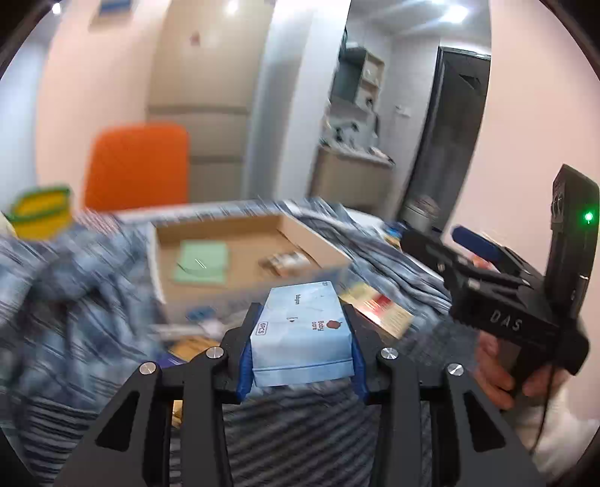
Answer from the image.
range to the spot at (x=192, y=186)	1.017 meters
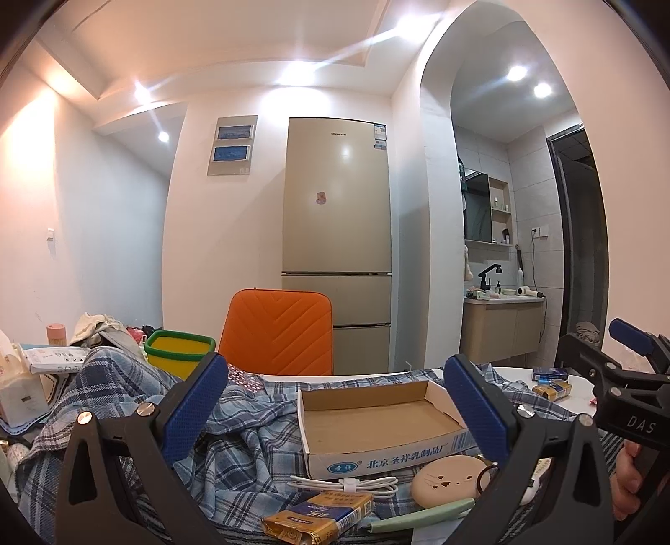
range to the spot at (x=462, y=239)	1.358 meters
